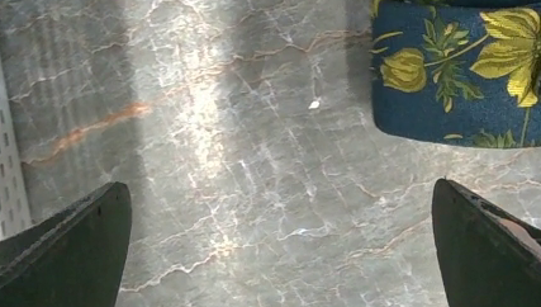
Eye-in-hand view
[request] For this image, determine the depth of the spot at (404, 136). A rough figure will do.
[reply] about 8 inches
[request] Tell me how far into the scene the spot at (458, 254) sits, measured from the camera. A rough figure will do.
[reply] about 5 inches
[request] does the spot at (359, 55) sit further than 5 inches away from the lens
[reply] yes
